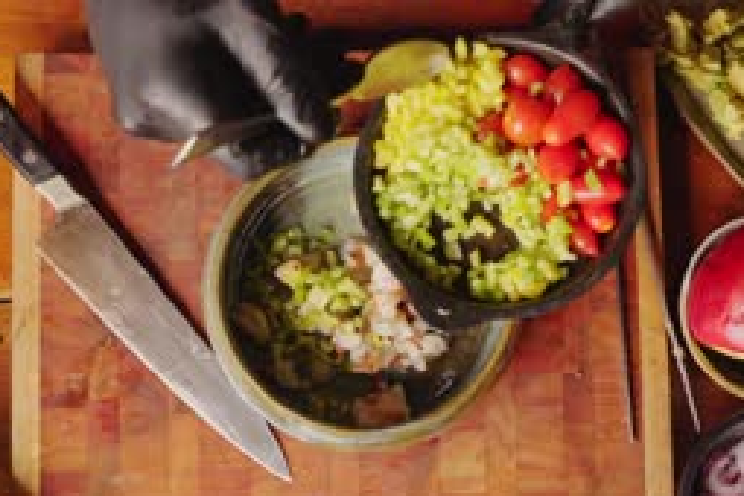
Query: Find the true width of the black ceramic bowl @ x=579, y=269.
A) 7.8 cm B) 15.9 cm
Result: B
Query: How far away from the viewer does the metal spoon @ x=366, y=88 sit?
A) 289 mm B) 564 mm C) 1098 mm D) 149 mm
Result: C
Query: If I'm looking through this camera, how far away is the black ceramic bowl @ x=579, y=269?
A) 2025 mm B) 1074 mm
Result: B
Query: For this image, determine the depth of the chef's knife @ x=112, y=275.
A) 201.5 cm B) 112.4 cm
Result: B
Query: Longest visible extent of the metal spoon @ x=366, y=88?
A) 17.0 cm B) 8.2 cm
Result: A
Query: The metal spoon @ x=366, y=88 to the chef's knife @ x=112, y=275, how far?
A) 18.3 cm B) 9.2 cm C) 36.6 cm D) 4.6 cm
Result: A
